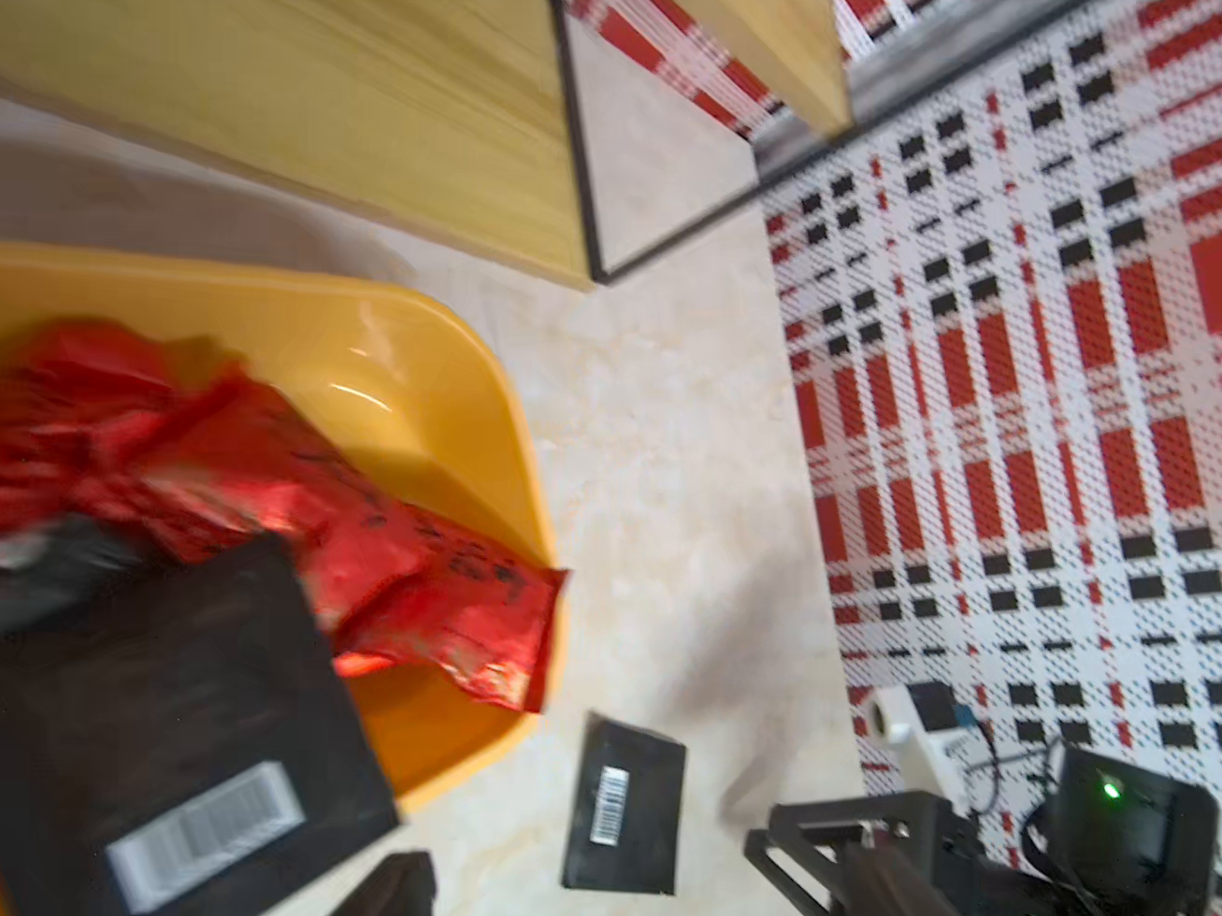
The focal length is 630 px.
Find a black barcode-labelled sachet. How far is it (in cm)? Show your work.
Position in the image: (244, 810)
Edge pixels: (185, 803), (223, 869)
Size in pixels = sqrt((223 - 185)^2 + (869 - 803)^2) = 76 px
Physical size: about 1.9 cm
Distance = focal length * physical size / size in pixels = 630 * 1.9 / 76 = 15.8 cm
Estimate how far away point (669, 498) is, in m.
0.432
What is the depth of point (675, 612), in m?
0.418
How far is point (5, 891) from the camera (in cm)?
14.5
